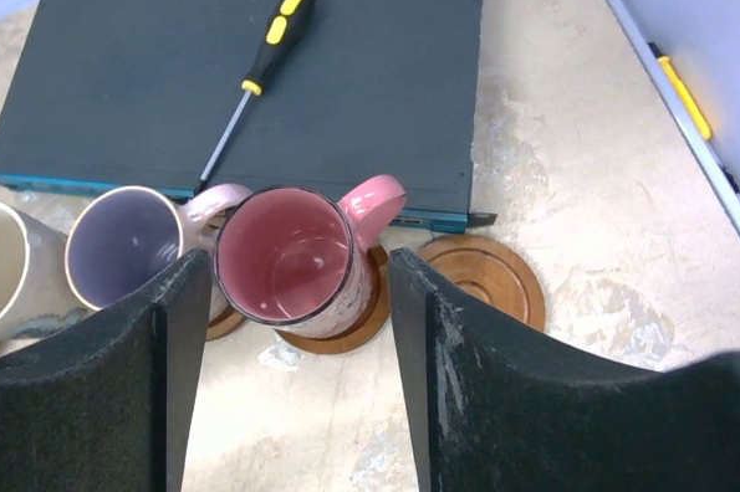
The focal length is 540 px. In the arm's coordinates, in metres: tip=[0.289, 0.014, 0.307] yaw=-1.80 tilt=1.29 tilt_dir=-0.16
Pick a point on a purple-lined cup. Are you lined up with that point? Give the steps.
Purple-lined cup: at (131, 234)
Going straight down, the gripper lands at: (404, 361)
Gap right in the image ≈ -0.185 m
Gap up in the image ≈ 0.088 m
Image right, in the arm's axes = (cos(yaw), sin(yaw)) = (cos(-1.80), sin(-1.80)) = (-0.227, -0.974)
Image up, in the arm's axes = (-sin(yaw), cos(yaw)) = (0.974, -0.227)
Move = gap right × image right + gap up × image up = -0.185 × (-0.227, -0.974) + 0.088 × (0.974, -0.227) = (0.128, 0.160) m
New position = tip + move = (0.289, 0.014) + (0.128, 0.160) = (0.417, 0.174) m
Distance to move = √(0.128² + 0.160²) = 0.205 m
Lined up (within 0.02 m)? 0.205 ≥ 0.02, so no
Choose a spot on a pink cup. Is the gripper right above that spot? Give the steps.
Pink cup: at (296, 237)
Going straight down, the gripper lands at: (404, 361)
Gap right in the image ≈ -0.066 m
Gap up in the image ≈ 0.083 m
Image right, in the arm's axes = (cos(yaw), sin(yaw)) = (cos(-1.80), sin(-1.80)) = (-0.227, -0.974)
Image up, in the arm's axes = (-sin(yaw), cos(yaw)) = (0.974, -0.227)
Move = gap right × image right + gap up × image up = -0.066 × (-0.227, -0.974) + 0.083 × (0.974, -0.227) = (0.096, 0.045) m
New position = tip + move = (0.289, 0.014) + (0.096, 0.045) = (0.385, 0.059) m
Distance to move = √(0.096² + 0.045²) = 0.106 m
Lined up (within 0.02 m)? 0.106 ≥ 0.02, so no
